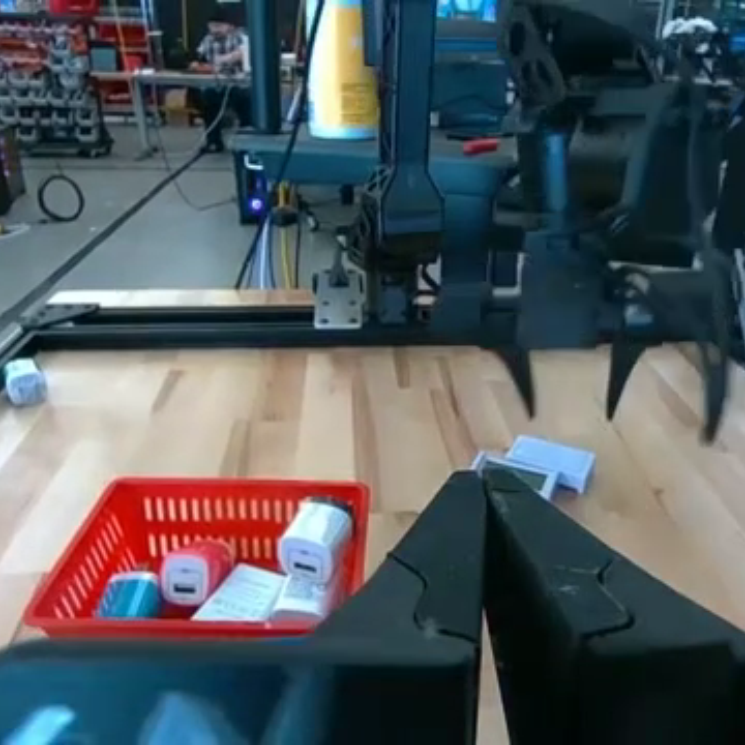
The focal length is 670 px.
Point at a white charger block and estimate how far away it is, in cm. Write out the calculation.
Location: (315, 539)
Edge pixels: (302, 577), (326, 500)
Size in pixels = √((326 - 302)² + (577 - 500)²) = 81 px
Physical size ≈ 4.0 cm
Distance from the camera = focal length × physical size / size in pixels = 670 × 4.0 / 81 = 33.1 cm
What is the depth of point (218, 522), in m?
0.398
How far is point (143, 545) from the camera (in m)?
0.395
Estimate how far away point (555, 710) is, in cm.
6.8
